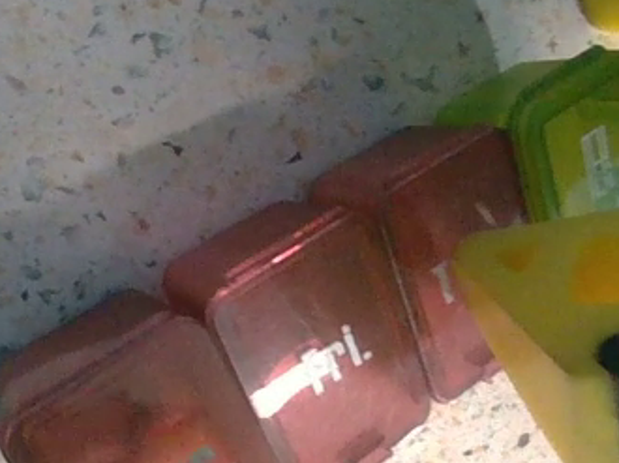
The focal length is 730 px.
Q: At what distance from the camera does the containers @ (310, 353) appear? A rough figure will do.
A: 10 centimeters or so.
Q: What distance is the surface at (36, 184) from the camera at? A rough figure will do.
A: Looks like 10 centimeters.
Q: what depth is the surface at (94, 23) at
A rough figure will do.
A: The camera is 10 centimeters from the surface at (94, 23).
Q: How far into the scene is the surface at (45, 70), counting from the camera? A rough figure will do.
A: Around 10 centimeters.
